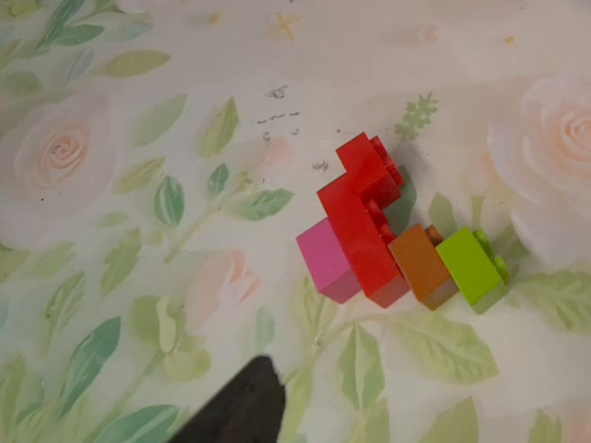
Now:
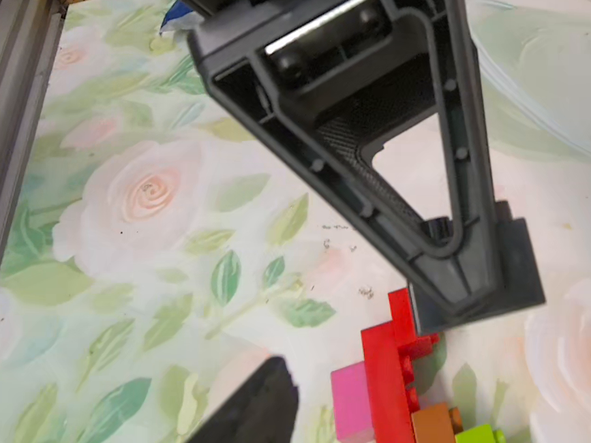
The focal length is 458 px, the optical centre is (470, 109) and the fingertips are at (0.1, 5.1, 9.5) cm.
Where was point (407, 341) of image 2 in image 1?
[367, 184]
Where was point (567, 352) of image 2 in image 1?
[533, 149]
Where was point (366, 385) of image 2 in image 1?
[335, 236]
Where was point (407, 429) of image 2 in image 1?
[387, 259]
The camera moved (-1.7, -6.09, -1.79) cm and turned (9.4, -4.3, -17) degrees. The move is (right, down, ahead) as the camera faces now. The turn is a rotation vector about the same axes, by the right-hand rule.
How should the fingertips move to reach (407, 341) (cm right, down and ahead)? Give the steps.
In image 1: (367, 184)
Lens distortion: small, but non-square pixels can throw off triangulation
Estimated depth: about 26.4 cm
Right of the camera: about -3.6 cm
Down from the camera: about 12.4 cm
Offset = (right, down, depth) - fingertips = (-3.6, 12.4, 26.4) - (0.1, 5.1, 9.5) = (-3.7, 7.3, 16.9) cm
Is that point where the fingertips would close? no
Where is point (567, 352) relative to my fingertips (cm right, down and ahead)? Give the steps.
In image 1: (533, 149)
Lens distortion: small, but non-square pixels can throw off triangulation
Estimated depth: about 28.9 cm
Right of the camera: about 6.2 cm
Down from the camera: about 14.3 cm
Offset = (right, down, depth) - fingertips = (6.2, 14.3, 28.9) - (0.1, 5.1, 9.5) = (6.1, 9.2, 19.4) cm
Is that point where the fingertips would close? no
